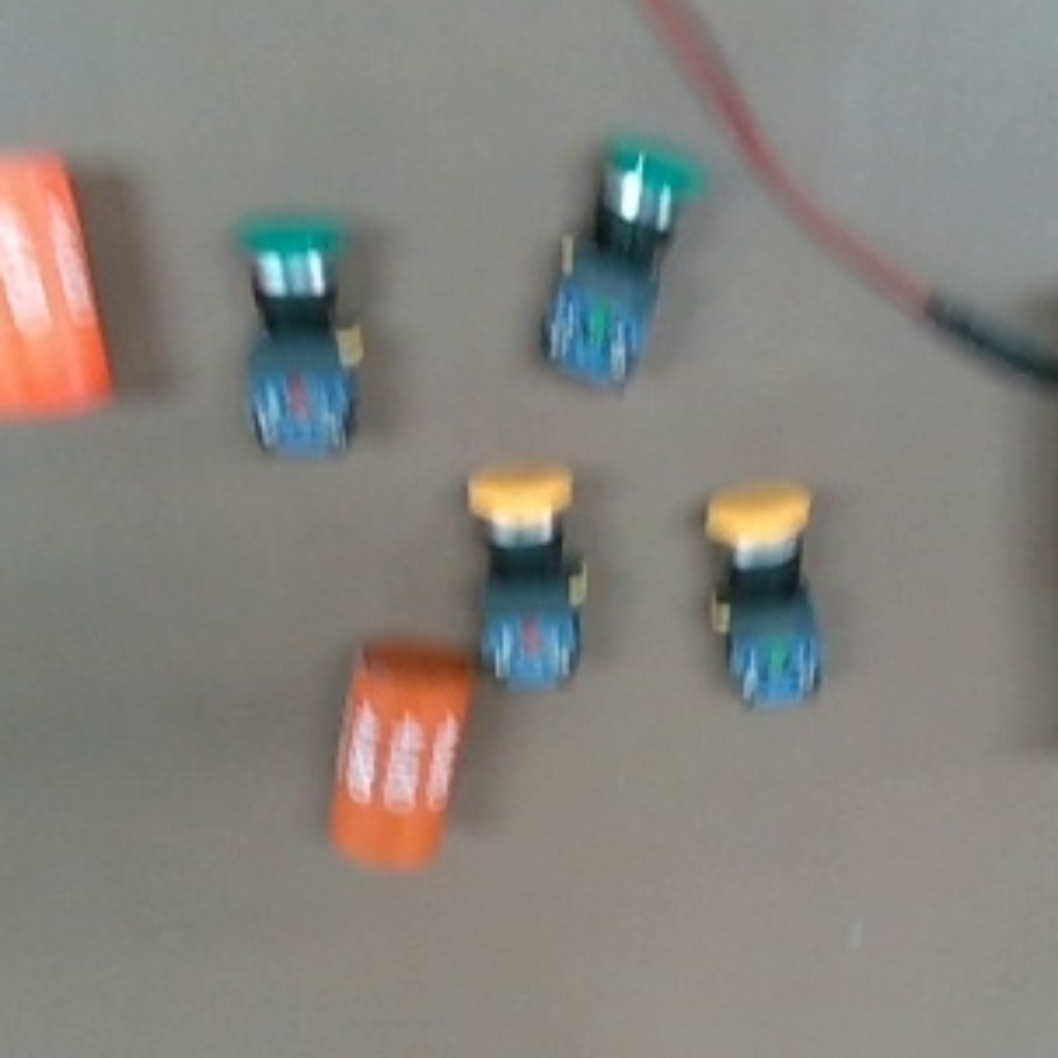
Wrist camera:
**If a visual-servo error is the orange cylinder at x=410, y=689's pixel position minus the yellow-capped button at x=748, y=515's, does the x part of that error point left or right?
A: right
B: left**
B

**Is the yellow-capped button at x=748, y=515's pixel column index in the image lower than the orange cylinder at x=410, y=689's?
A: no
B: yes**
A

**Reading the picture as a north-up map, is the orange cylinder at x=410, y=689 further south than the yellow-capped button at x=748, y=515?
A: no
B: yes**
B

